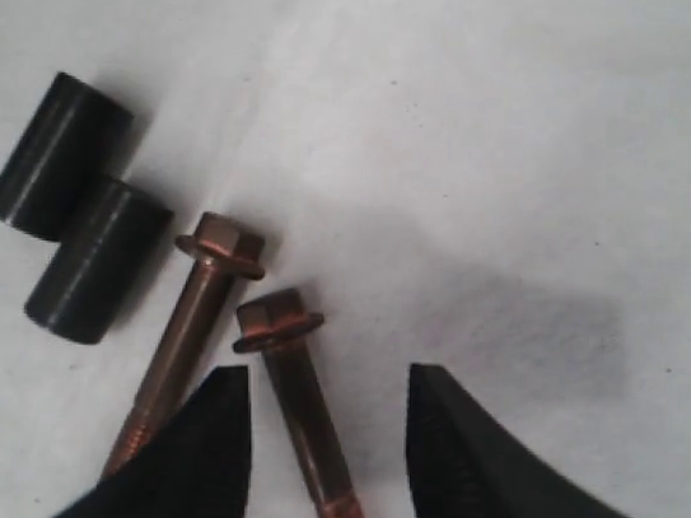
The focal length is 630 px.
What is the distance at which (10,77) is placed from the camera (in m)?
0.152

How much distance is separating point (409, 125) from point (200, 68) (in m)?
0.053

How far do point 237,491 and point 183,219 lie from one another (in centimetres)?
7.1

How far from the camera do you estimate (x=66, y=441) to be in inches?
5.91

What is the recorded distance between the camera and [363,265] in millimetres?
152

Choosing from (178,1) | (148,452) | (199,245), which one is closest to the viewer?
(148,452)

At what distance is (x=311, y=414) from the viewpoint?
13.5cm

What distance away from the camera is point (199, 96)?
153mm

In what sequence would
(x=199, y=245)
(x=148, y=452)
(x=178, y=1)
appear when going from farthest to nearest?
(x=178, y=1) → (x=199, y=245) → (x=148, y=452)

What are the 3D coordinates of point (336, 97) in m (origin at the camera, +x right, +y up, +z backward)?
(-0.002, 0.040, -0.153)

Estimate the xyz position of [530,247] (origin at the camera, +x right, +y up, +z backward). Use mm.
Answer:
(44, 3, -152)

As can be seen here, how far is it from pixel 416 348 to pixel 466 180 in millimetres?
42

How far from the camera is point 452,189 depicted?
0.152 m

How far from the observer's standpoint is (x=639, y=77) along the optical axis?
152mm

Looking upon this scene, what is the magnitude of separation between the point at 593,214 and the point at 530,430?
0.053 meters

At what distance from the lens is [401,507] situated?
151 millimetres

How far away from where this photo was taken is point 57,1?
15.3 cm

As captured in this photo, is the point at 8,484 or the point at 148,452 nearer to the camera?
the point at 148,452

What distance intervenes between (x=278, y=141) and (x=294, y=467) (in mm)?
78

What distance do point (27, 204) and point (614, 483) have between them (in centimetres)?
14.5

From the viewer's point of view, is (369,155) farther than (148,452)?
Yes

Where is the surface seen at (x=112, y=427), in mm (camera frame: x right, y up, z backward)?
(-56, -40, -150)

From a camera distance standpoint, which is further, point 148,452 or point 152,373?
point 152,373
